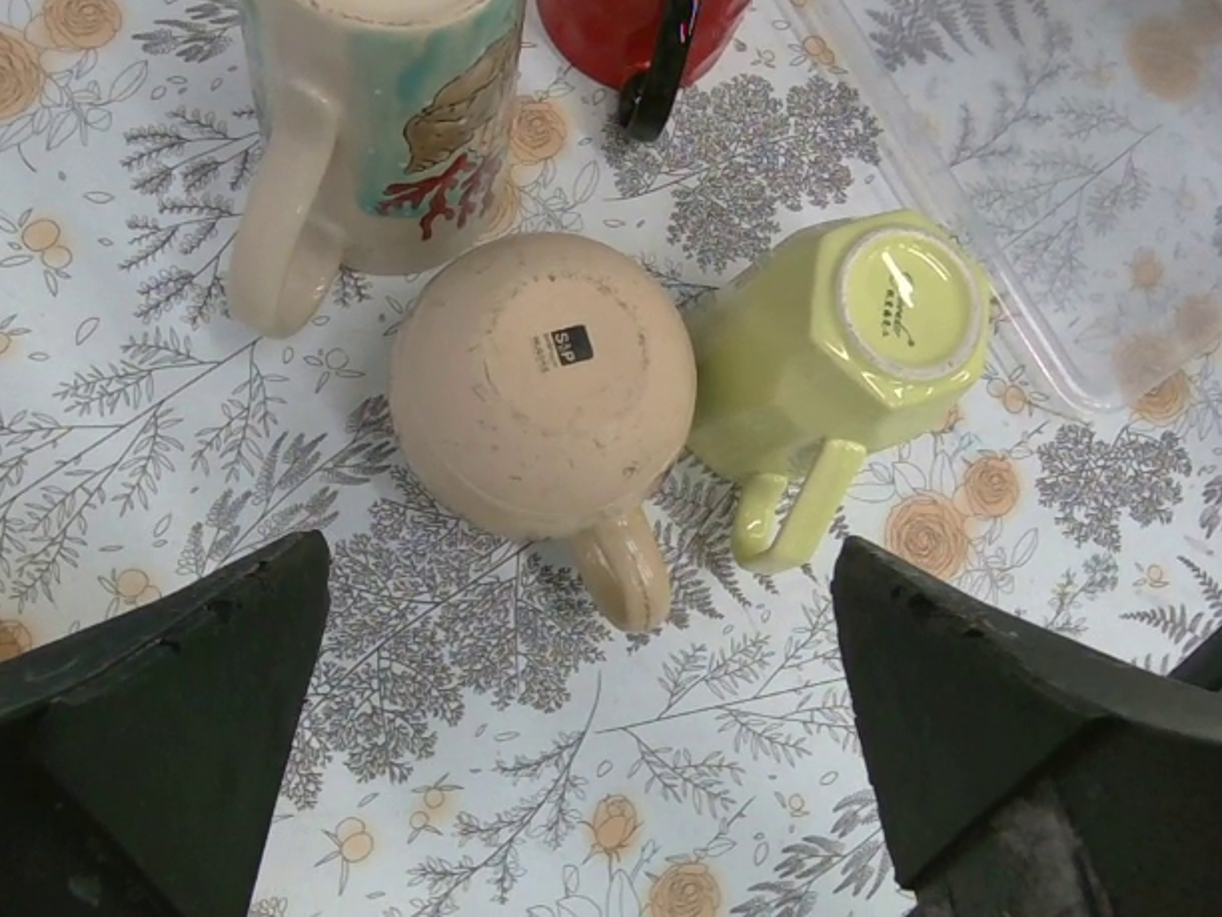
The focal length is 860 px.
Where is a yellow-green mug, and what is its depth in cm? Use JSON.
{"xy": [845, 332], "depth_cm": 24.4}
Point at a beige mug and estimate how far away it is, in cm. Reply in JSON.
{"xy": [544, 358], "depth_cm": 24.8}
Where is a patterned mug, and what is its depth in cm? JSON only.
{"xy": [380, 36], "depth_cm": 20.4}
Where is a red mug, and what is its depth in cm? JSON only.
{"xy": [637, 12], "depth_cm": 32.0}
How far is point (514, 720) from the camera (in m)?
0.317
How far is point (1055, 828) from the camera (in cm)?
7.9
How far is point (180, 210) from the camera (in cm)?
32.0
